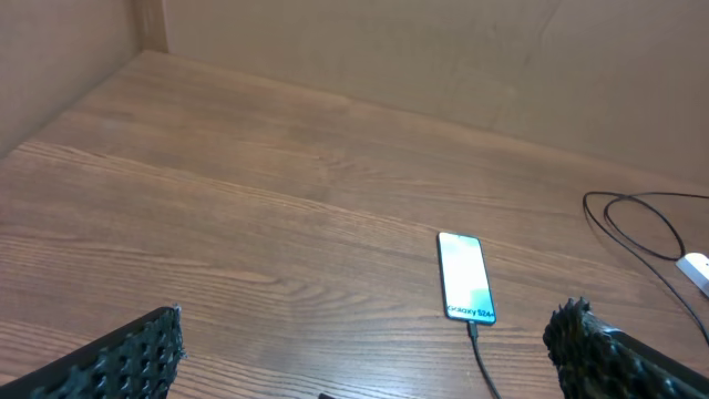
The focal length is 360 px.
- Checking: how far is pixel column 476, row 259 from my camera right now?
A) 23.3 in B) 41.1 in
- A) 23.3 in
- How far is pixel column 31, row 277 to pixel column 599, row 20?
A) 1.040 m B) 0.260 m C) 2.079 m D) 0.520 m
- A) 1.040 m
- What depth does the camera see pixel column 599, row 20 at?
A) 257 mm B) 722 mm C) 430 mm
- B) 722 mm
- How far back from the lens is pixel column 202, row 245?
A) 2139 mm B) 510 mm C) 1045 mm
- B) 510 mm
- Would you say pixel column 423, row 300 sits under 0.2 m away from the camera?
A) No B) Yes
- A) No
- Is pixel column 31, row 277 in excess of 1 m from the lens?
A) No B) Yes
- A) No
